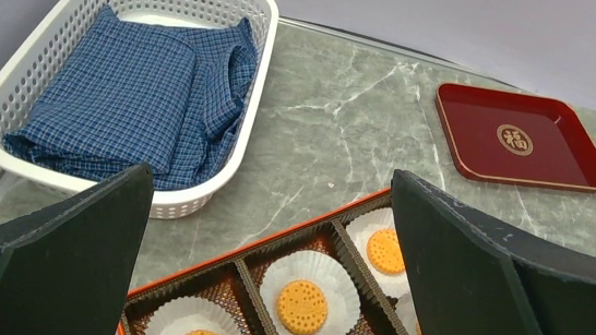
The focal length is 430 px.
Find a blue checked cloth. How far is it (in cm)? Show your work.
Pixel: (152, 94)
Endpoints: (51, 82), (242, 110)
Size in the image = sqrt((242 - 51)^2 + (110 - 82)^2) = 193 px
True size ≈ 20.4 cm
Depth = focal length * true size / size in the image = 430 * 20.4 / 193 = 45.5 cm
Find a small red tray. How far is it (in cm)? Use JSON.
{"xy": [509, 138], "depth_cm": 61.6}
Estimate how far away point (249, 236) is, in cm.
44.2
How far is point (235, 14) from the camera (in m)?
0.596
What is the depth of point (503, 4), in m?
0.625
